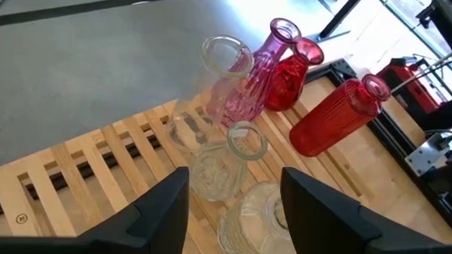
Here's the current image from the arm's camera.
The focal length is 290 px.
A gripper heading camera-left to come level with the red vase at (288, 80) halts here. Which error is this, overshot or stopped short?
Overshot.
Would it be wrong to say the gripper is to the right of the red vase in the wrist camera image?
Yes.
